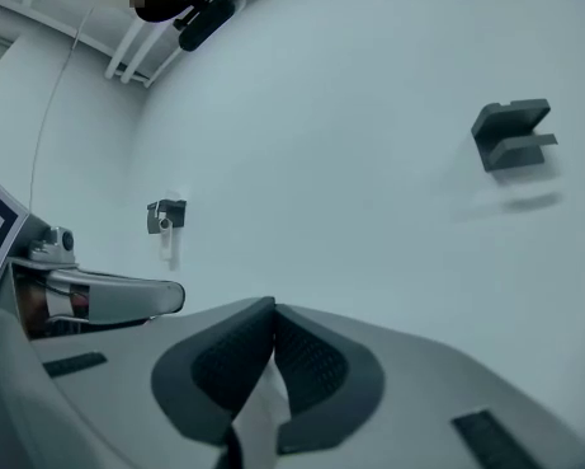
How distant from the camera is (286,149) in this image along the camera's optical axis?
0.51 meters

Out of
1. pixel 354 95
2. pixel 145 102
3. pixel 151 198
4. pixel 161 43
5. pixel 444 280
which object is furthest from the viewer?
pixel 145 102

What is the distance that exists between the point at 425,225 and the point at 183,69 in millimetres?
1794

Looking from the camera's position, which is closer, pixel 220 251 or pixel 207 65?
pixel 220 251

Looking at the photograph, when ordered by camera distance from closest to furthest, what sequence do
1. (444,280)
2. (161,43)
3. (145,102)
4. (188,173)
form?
(444,280)
(188,173)
(161,43)
(145,102)

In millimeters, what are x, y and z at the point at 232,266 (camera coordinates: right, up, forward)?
(-180, -100, 567)

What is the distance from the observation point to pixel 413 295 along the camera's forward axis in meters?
0.35

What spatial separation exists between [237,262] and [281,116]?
1.562 feet

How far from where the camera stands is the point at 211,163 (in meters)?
0.67

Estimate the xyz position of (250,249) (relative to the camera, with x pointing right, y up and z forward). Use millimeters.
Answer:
(-119, -45, 540)

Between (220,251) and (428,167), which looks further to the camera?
(220,251)

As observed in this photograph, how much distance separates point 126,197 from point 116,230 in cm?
31.1

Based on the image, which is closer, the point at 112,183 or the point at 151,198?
the point at 151,198

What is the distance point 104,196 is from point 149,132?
0.68m

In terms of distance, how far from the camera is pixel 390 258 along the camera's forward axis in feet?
1.23

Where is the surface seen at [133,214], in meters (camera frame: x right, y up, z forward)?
(-1.070, 0.106, 1.037)

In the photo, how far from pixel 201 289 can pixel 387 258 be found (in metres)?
0.59

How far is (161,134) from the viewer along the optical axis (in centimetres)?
95.9

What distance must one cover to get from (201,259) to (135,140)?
157.9 centimetres

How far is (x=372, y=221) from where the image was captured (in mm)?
396

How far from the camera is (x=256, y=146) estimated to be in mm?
561

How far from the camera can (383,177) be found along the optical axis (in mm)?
388

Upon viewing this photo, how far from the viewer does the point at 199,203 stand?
677mm
